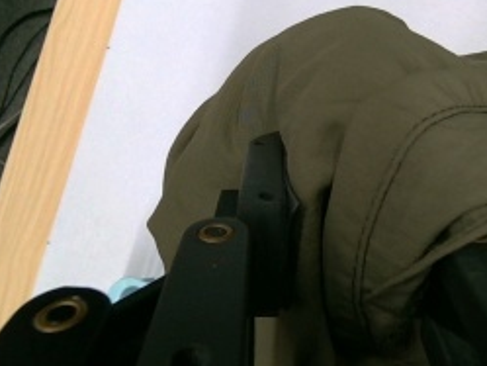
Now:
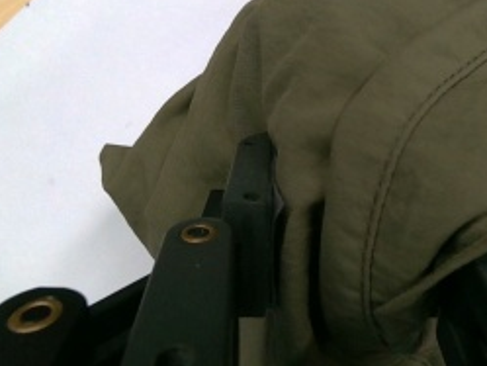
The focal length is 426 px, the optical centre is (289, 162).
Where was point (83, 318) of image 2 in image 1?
on the gripper
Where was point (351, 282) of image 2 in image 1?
moved
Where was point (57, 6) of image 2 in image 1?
[127, 41]
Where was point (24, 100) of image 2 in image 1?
[140, 110]
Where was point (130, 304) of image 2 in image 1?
on the gripper
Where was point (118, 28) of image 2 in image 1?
[173, 40]
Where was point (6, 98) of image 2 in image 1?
[129, 113]
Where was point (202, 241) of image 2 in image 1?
on the gripper
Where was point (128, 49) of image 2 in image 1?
[186, 52]
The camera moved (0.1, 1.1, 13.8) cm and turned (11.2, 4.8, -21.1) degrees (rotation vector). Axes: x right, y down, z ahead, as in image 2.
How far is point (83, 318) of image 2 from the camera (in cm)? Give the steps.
Match in image 1: it moves with the camera, so can't triangulate
Depth ≈ 6.2 cm
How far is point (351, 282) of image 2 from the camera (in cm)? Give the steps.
Match in image 1: it moved, so can't triangulate
Depth ≈ 8.0 cm
